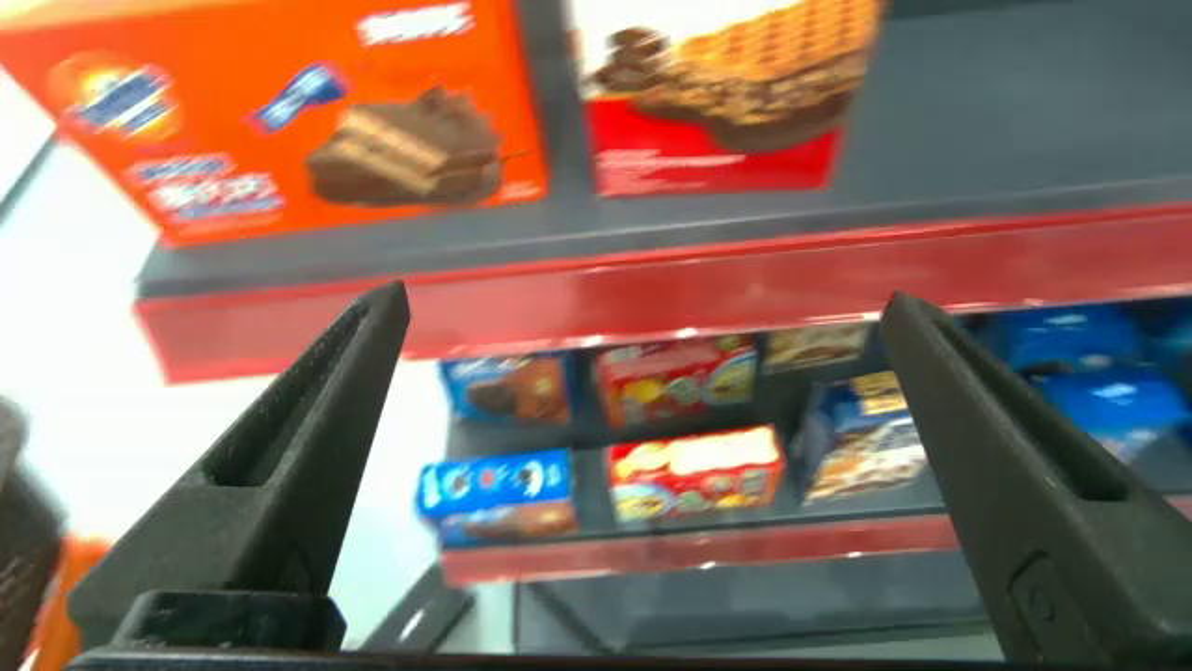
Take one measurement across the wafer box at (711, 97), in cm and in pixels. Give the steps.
Real size: about 9.4 cm
Endpoints: (583, 97), (853, 97)
Apparent size = 853 - 583 = 270 px
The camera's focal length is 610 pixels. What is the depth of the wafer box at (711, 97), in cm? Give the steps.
Depth = focal length * real size / apparent size = 610 * 9.4 / 270 = 21.2 cm
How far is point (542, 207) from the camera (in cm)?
25.5
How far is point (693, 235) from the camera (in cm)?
24.3
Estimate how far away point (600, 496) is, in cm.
57.1
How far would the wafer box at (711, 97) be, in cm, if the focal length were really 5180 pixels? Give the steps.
Depth = focal length * real size / apparent size = 5180 * 9.4 / 270 = 180.3 cm
